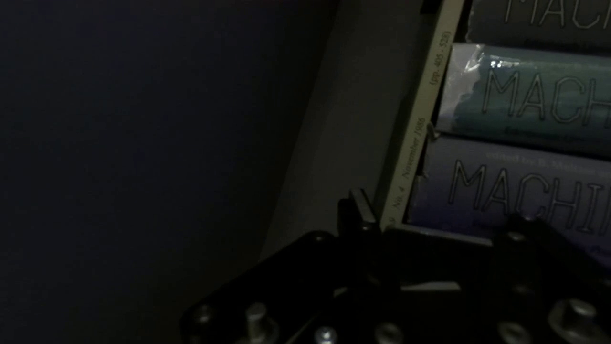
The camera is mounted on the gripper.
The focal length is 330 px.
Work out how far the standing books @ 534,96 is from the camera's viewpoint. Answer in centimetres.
13.3
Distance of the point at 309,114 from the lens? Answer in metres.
0.324
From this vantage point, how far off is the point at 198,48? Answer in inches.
5.4
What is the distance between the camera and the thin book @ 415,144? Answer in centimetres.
14.6
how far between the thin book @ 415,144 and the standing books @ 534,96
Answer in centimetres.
5.0
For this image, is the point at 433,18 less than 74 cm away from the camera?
yep
